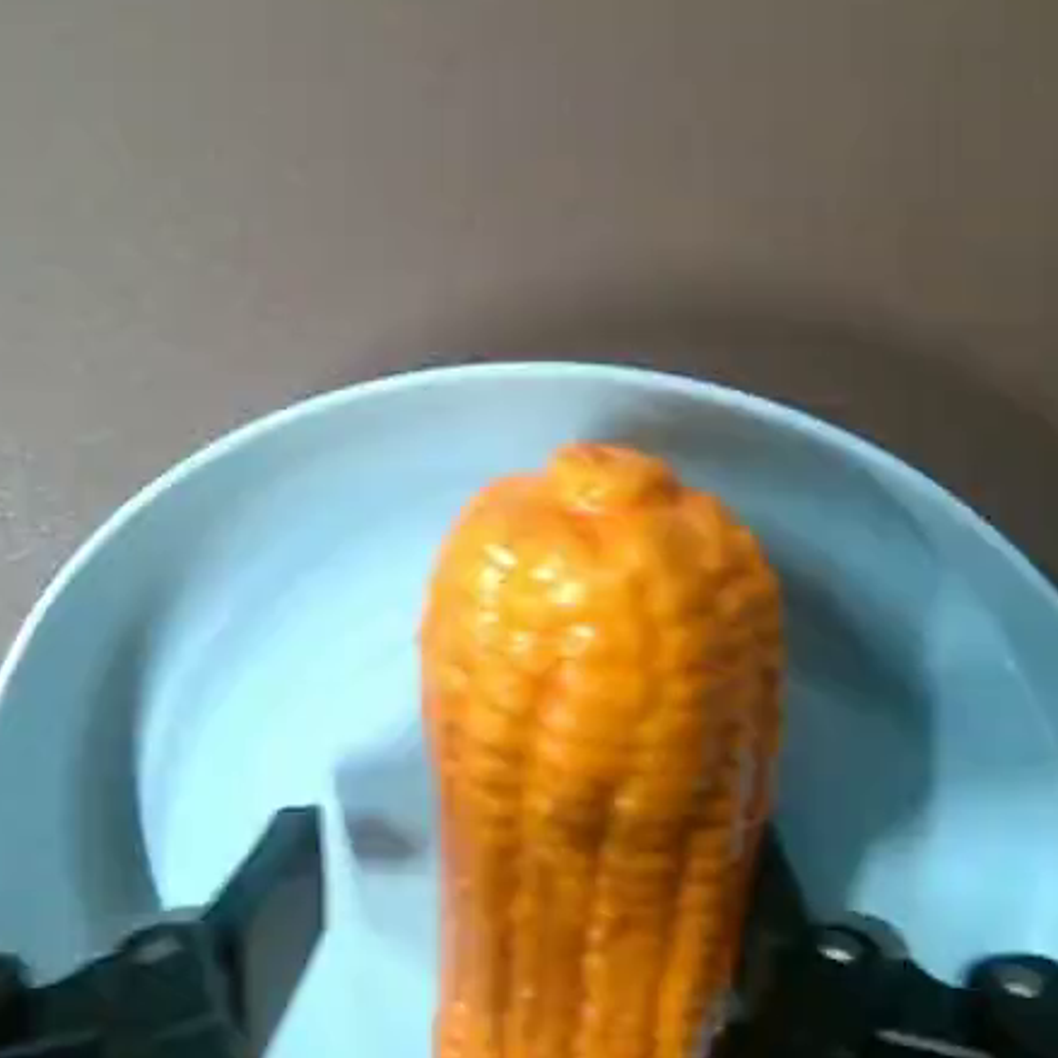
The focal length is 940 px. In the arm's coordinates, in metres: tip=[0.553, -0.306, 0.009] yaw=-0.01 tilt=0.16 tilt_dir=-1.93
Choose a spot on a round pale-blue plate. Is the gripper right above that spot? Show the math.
Round pale-blue plate: at (960, 721)
Going straight down, the gripper lands at: (528, 836)
Gap right in the picture: about 0.067 m
Gap up in the picture: about 0.026 m
Picture right, in the arm's axes = (cos(yaw), sin(yaw)) = (cos(-0.01), sin(-0.01)) = (1.000, -0.010)
Picture up, in the arm's axes = (-sin(yaw), cos(yaw)) = (0.010, 1.000)
Move = gap right * picture right + gap up * picture up = 0.067 * (1.000, -0.010) + 0.026 * (0.010, 1.000) = (0.067, 0.025) m
Target = tip + move = (0.553, -0.306) + (0.067, 0.025) = (0.620, -0.281) m
Distance to move = sqrt(0.067^2 + 0.025^2) = 0.072 m
Lined up (within 0.02 m)? 0.072 >= 0.02, so no
